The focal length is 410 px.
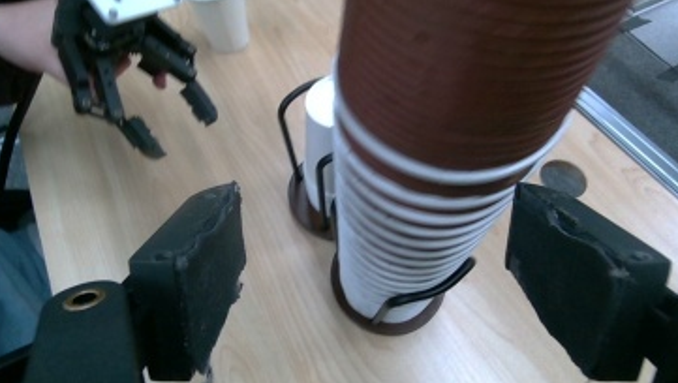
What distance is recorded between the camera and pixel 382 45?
11.6 centimetres

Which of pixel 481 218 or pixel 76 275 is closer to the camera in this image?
pixel 481 218

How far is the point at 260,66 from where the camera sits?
53.6 centimetres

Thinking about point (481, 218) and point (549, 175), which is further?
point (549, 175)

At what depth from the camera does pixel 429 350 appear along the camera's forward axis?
35.9cm

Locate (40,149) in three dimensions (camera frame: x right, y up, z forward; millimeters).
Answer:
(-351, 50, 479)

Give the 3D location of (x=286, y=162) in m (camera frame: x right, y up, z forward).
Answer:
(-0.059, 0.033, 0.461)

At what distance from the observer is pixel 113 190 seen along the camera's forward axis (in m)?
0.448

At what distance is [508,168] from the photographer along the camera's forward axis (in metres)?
0.138

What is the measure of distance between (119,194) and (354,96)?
0.394m

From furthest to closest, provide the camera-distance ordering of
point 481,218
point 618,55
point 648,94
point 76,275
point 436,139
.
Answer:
point 618,55, point 648,94, point 76,275, point 481,218, point 436,139

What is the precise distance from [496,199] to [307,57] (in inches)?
17.31

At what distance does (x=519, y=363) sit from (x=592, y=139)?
27.4 centimetres

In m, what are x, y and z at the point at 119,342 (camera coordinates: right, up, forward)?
(-0.030, -0.021, 0.056)

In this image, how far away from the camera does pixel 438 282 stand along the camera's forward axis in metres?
0.258

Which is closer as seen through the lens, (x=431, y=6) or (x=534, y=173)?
(x=431, y=6)

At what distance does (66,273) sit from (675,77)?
1956 mm

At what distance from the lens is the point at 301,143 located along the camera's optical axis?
1.553 ft

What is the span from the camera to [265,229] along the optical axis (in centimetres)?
42.1

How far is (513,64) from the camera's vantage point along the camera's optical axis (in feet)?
0.337

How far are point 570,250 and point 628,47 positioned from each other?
1.969 meters

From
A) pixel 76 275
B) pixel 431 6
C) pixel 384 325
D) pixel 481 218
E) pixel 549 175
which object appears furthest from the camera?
pixel 549 175

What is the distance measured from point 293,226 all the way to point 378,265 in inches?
8.13
